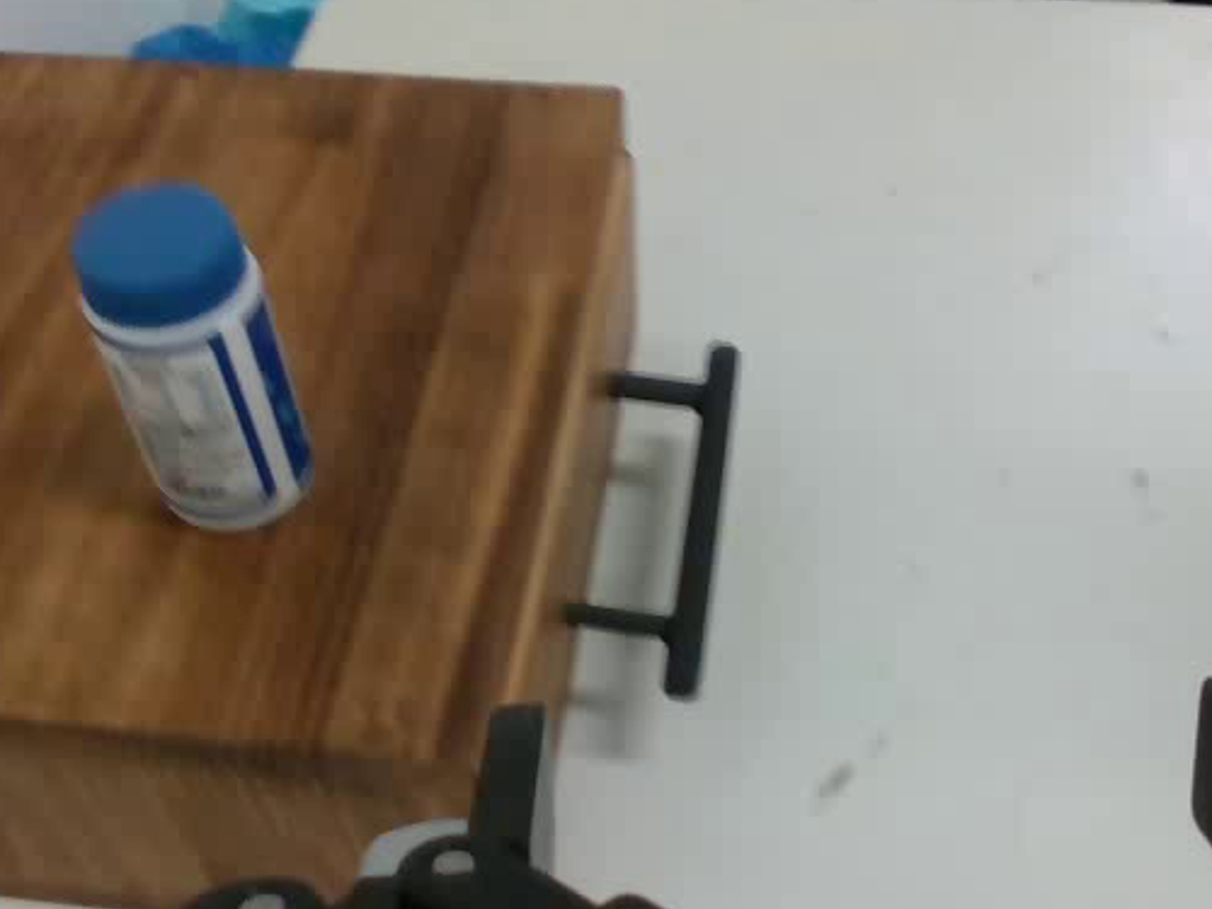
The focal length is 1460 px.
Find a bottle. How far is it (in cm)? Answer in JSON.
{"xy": [197, 352], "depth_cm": 41.6}
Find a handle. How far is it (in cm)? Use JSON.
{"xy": [701, 524], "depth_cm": 58.4}
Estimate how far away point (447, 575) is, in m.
0.471
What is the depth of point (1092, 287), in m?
0.757
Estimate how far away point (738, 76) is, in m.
0.878
